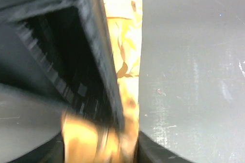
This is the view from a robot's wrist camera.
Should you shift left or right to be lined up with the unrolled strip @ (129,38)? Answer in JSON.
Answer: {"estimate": "right"}
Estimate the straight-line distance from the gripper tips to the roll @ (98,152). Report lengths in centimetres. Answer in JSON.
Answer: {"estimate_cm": 4.2}
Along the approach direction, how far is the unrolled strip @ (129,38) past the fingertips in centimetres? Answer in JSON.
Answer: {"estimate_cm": 4.5}
